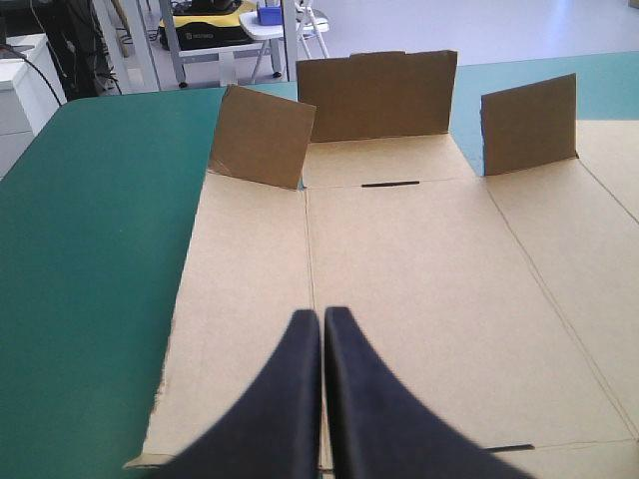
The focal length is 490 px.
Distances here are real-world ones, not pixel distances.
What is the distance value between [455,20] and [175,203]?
310.5 cm

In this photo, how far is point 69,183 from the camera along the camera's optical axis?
546 mm

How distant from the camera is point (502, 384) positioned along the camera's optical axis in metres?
0.315

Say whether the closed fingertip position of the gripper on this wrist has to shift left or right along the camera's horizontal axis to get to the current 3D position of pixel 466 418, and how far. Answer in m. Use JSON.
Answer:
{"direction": "right", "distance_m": 0.089}

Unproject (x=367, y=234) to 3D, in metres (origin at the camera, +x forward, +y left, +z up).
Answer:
(0.444, -0.047, -0.017)

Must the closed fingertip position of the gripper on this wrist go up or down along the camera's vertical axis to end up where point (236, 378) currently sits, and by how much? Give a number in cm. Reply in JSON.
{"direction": "down", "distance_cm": 7.7}

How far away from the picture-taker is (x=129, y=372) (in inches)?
13.36

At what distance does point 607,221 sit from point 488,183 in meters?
0.108

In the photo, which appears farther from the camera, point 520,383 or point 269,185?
point 269,185

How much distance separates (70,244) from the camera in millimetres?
457

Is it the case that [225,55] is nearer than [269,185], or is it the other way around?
[269,185]

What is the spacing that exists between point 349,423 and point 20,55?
1859 mm

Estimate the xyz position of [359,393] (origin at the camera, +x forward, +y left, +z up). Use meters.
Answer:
(0.079, -0.007, -0.029)

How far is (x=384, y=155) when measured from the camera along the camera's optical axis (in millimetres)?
556

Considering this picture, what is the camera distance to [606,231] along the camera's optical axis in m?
0.429

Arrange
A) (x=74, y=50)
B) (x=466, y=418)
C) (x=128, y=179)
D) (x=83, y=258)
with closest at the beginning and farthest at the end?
(x=466, y=418) < (x=83, y=258) < (x=128, y=179) < (x=74, y=50)

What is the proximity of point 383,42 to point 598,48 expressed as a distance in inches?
44.50

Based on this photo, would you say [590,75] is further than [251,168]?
Yes

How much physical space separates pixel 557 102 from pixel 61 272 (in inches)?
19.29

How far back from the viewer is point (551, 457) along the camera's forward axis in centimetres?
27.7

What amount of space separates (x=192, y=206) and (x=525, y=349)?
32.7 centimetres

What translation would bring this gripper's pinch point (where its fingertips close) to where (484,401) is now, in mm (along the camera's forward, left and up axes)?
(186, -102, -83)

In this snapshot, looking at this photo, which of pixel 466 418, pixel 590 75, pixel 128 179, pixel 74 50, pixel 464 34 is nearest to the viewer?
pixel 466 418

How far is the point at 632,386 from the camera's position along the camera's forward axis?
308 mm

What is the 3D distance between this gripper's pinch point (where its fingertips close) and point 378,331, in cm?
24.4

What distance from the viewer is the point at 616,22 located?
2.949m

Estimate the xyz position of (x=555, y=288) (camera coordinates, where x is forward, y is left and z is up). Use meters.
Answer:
(0.377, -0.182, -0.056)
